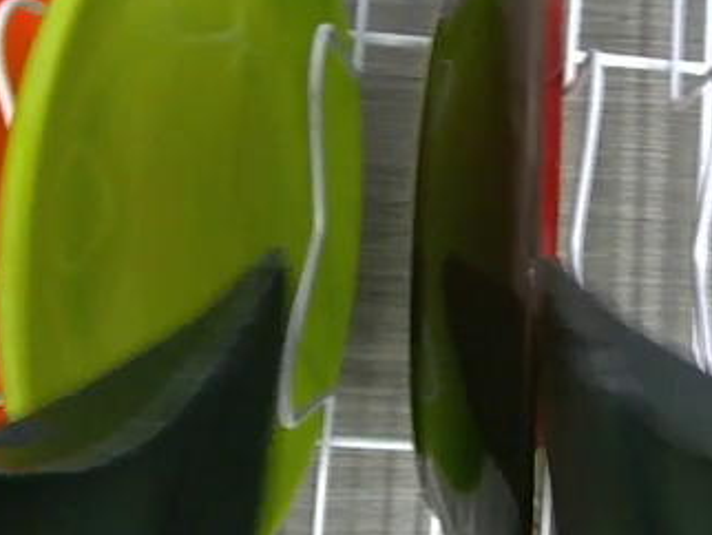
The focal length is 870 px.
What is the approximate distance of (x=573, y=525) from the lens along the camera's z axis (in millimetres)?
100

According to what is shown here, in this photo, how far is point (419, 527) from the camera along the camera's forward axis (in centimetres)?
26.0

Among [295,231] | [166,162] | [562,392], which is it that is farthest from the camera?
[295,231]

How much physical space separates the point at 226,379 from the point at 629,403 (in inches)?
1.68

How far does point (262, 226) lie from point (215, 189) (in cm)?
2.2

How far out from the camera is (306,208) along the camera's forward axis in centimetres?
21.1

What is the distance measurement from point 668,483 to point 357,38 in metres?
0.213

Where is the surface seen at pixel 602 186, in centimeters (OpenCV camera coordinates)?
(7.6, -2.5, 26.0)

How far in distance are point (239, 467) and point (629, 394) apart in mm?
46

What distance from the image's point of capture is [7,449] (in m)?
0.074

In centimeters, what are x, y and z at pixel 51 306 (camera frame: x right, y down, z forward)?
(-4.2, 0.5, 12.6)

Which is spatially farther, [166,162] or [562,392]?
[166,162]

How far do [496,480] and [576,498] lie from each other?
0.030 m

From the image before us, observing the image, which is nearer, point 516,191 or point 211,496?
point 211,496

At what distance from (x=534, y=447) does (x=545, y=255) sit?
0.087ft

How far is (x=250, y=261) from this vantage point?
0.186 m

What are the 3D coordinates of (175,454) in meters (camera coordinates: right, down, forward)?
(-0.015, 0.016, 0.078)

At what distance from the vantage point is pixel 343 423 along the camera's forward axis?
260 millimetres

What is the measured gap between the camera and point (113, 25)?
0.436ft

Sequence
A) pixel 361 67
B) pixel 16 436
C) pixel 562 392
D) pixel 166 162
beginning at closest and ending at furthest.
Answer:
1. pixel 16 436
2. pixel 562 392
3. pixel 166 162
4. pixel 361 67

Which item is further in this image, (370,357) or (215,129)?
(370,357)

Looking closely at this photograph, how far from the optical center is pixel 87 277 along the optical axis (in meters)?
0.134

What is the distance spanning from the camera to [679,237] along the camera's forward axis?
0.855 ft
